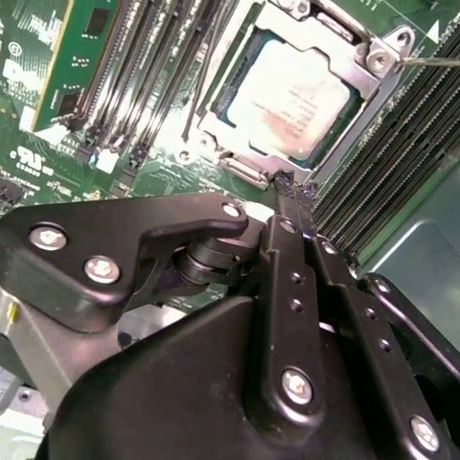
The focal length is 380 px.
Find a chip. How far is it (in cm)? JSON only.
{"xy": [288, 103], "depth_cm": 16.4}
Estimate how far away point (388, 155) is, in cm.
18.4
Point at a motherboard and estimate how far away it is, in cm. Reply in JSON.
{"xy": [84, 100], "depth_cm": 16.3}
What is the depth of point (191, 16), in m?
0.151
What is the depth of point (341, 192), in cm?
19.4
